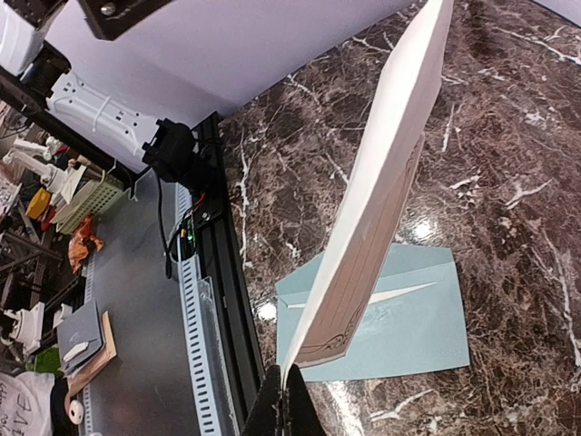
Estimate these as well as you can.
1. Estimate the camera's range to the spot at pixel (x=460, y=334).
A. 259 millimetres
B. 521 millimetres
A
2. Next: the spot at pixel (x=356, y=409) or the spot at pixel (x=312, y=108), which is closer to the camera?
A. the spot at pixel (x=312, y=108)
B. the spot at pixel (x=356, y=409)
B
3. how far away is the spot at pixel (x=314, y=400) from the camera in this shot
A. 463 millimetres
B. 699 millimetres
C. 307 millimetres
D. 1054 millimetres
C
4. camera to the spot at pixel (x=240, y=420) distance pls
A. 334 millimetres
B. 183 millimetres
A
